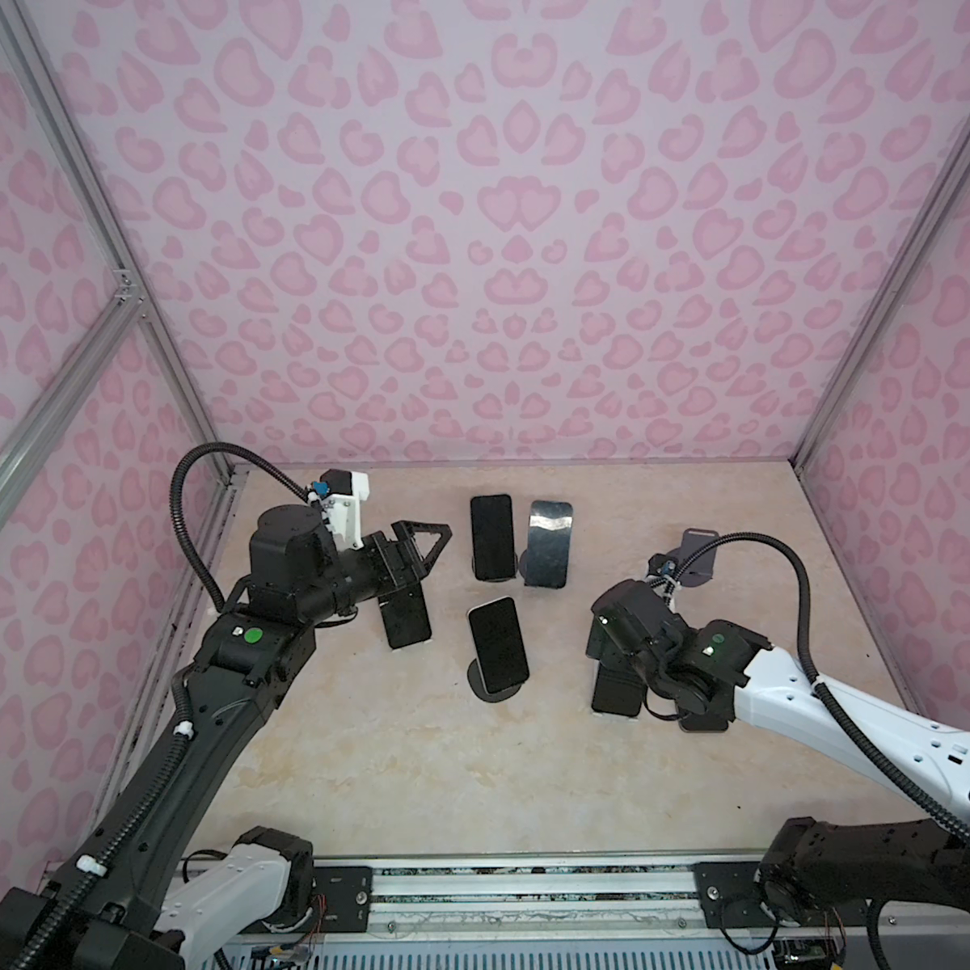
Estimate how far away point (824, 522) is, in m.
1.200
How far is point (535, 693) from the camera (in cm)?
92.5
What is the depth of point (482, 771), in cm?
84.8
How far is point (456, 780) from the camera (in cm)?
84.5
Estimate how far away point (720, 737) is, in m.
0.884
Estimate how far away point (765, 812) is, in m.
0.821
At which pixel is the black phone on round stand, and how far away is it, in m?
(495, 627), 0.837 m
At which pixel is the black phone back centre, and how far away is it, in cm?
(492, 519), 99.5 cm
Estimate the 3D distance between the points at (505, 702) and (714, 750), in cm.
30.6
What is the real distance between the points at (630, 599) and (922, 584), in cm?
65.5
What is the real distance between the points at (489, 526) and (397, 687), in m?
0.293
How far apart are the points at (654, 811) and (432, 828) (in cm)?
30.1
